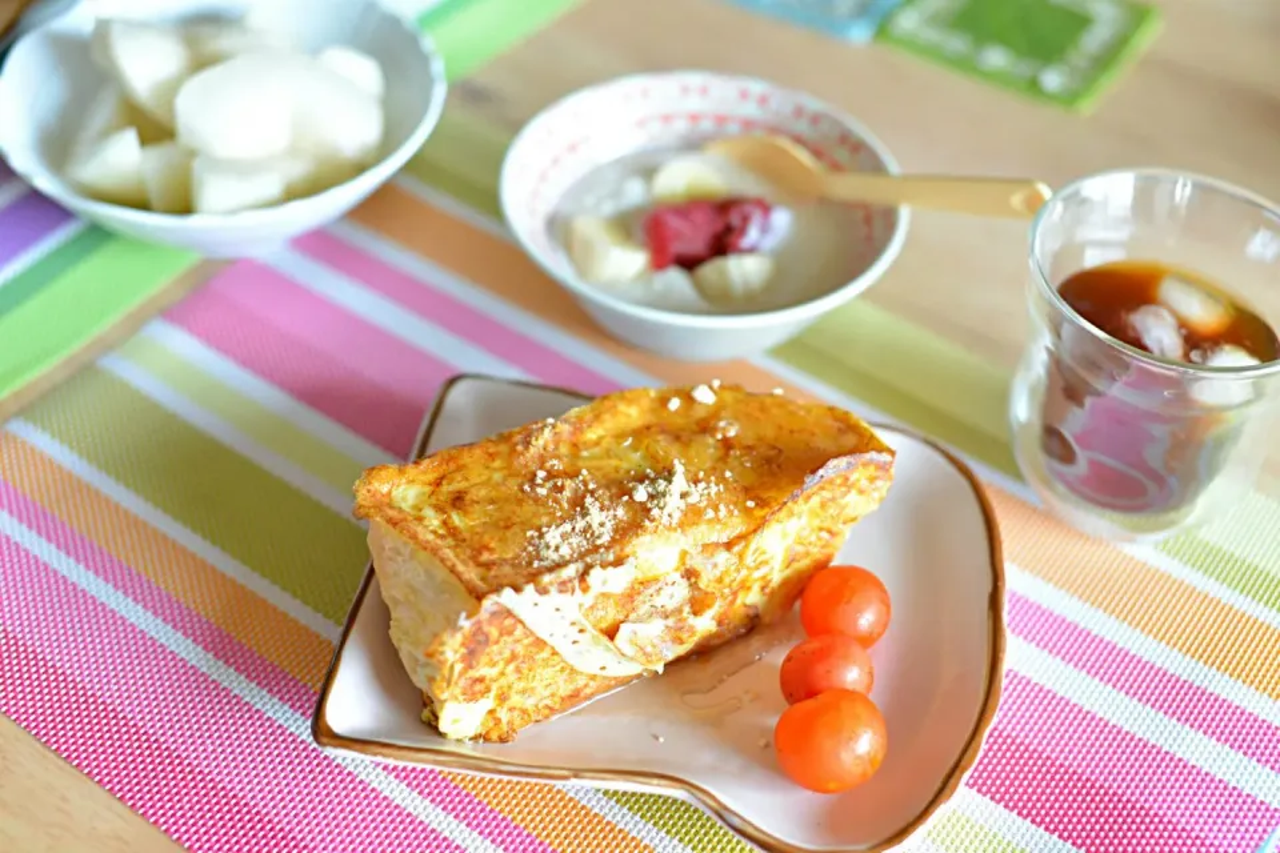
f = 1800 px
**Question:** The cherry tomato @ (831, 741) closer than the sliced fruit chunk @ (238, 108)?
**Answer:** yes

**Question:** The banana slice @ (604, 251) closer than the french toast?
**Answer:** no

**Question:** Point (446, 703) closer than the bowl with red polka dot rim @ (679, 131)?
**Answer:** yes

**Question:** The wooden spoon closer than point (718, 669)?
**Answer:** no

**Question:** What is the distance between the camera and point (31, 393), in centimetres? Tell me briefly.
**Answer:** Point (31, 393) sits about 49 centimeters away.

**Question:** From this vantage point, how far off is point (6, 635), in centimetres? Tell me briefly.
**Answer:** The camera is 43 centimeters from point (6, 635).

